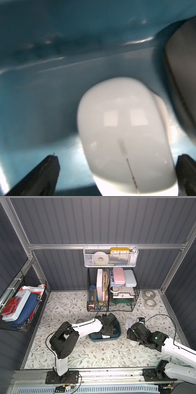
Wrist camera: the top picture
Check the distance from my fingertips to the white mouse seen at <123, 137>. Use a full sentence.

The gap between the jaw tips and the white mouse seen at <123, 137> is about 1.0 in.

